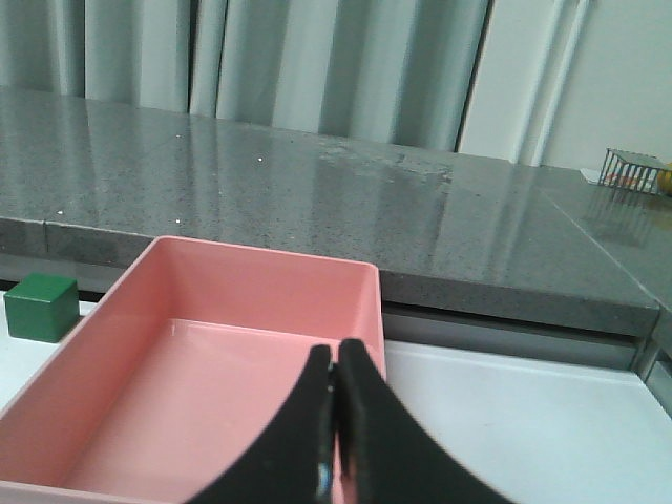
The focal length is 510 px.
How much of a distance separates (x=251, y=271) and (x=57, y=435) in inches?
9.50

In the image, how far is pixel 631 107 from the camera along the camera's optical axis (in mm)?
1097

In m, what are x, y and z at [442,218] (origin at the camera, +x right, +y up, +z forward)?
(0.150, 0.032, 0.749)

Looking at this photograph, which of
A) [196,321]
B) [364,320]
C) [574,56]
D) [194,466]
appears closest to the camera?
[194,466]

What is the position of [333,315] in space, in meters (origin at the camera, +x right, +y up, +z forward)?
(-0.007, -0.084, 0.578)

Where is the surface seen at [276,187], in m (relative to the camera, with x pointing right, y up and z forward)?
(-0.097, 0.082, 0.784)

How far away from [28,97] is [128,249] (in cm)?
76.1

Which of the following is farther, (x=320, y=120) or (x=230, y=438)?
(x=320, y=120)

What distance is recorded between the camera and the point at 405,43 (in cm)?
112.8

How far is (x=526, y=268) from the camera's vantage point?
623mm

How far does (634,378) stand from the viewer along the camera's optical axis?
0.605 meters

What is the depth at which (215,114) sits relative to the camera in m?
1.178

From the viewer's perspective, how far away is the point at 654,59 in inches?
41.72

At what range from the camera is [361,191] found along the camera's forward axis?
82.3cm

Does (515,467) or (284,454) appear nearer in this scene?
(284,454)

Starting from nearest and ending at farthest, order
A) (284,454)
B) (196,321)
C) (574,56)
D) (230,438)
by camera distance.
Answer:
1. (284,454)
2. (230,438)
3. (196,321)
4. (574,56)

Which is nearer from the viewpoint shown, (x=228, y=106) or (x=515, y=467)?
(x=515, y=467)

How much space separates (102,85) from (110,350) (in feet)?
2.964

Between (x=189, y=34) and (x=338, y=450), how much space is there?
1.186 meters

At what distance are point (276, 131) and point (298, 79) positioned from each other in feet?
0.465

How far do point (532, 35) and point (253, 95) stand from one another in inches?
24.10

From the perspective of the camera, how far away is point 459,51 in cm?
112.9

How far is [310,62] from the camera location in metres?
1.157
